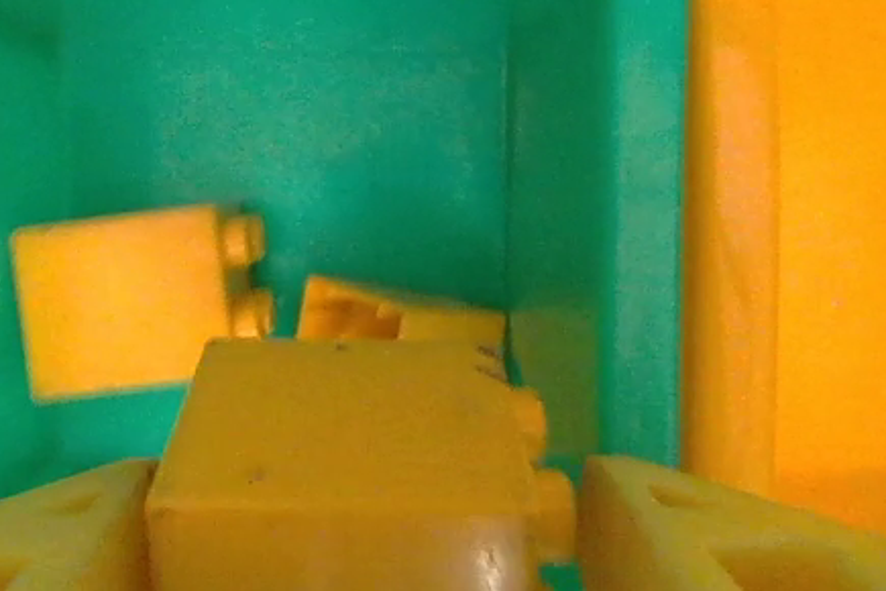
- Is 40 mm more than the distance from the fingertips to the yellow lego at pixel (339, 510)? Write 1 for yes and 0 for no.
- 1
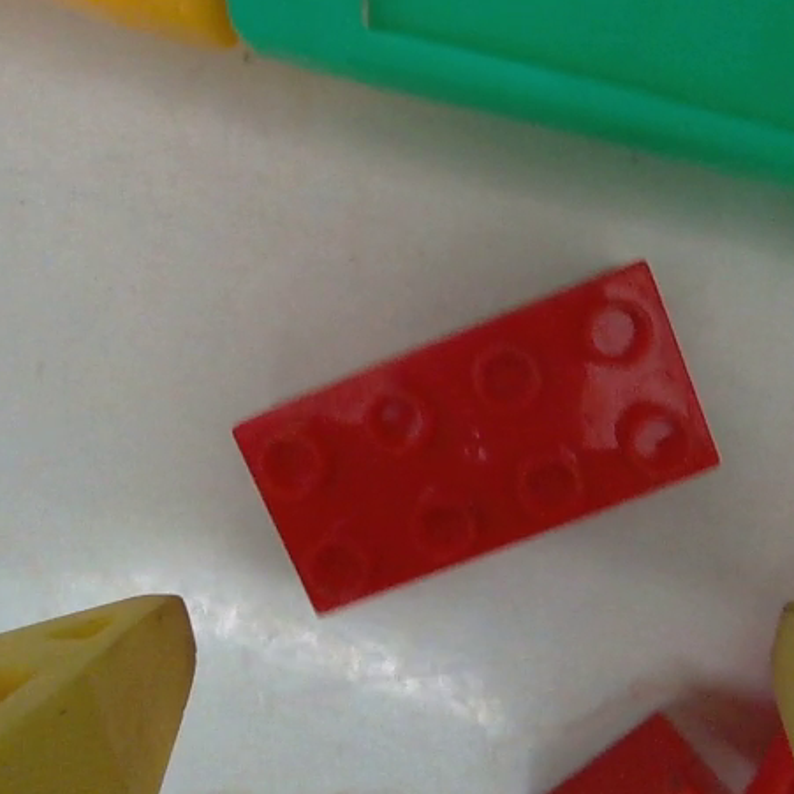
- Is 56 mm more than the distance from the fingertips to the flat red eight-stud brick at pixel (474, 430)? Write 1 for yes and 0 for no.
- 1
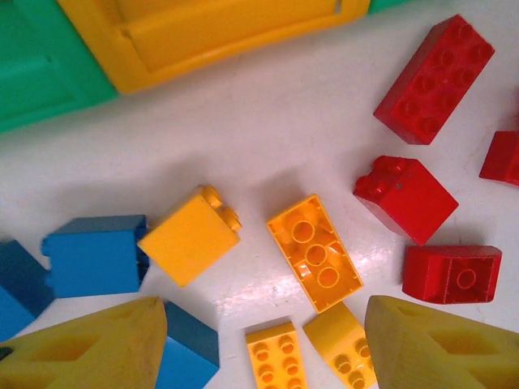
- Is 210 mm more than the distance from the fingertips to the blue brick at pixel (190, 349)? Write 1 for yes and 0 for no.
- 1
